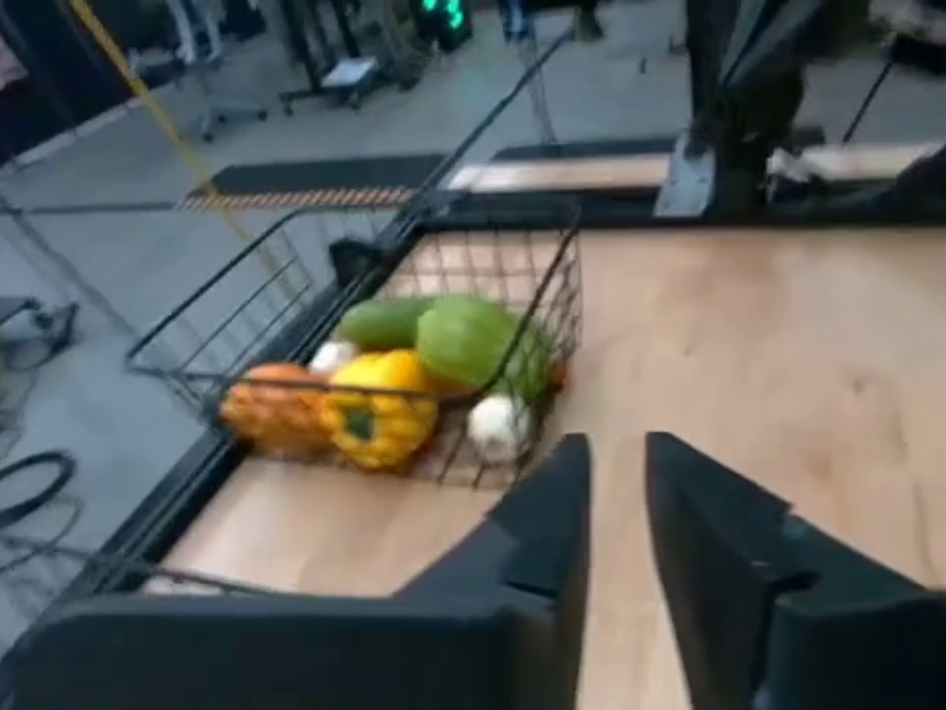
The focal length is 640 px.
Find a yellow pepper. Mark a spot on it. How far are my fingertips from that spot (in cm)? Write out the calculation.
Where the fingertips would meet: at (614, 473), depth ≈ 11.0 cm
Yellow pepper: at (381, 425), depth ≈ 45.0 cm
Ahead = object depth − fingertip depth = 45.0 − 11.0 = 34.0 cm
Right of the fingertips ≈ -13.2 cm
Down from the fingertips ≈ 2.6 cm
Distance = √(ahead² + right² + down²) = √(34.0² + (-13.2)² + 2.6²) = 36.6 cm
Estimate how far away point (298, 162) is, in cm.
365.0
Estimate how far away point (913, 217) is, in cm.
59.8
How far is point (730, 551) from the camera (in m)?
0.07
